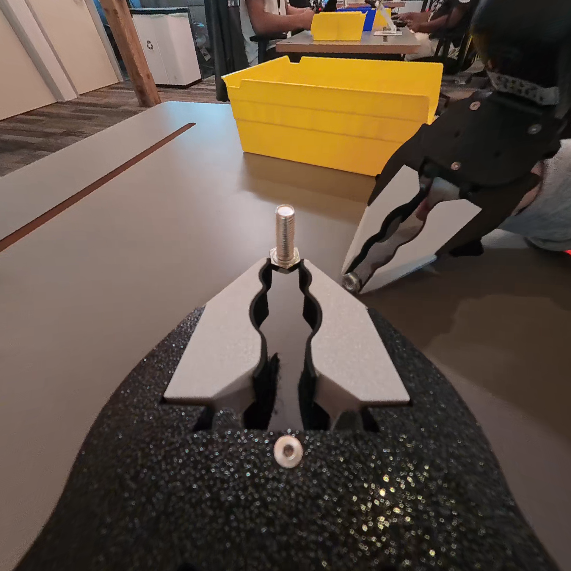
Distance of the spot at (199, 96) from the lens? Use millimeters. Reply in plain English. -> The camera sees the spot at (199, 96) at a depth of 3247 millimeters.
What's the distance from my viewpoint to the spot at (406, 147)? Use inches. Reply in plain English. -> The spot at (406, 147) has a depth from the camera of 7.6 inches.
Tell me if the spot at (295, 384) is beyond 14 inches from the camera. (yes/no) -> no
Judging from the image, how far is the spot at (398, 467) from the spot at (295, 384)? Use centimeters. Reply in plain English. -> The segment joining the spot at (398, 467) and the spot at (295, 384) has a length of 12.5 centimeters.
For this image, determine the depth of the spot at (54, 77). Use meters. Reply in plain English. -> The camera sees the spot at (54, 77) at a depth of 2.998 meters.
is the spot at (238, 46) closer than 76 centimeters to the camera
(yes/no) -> no
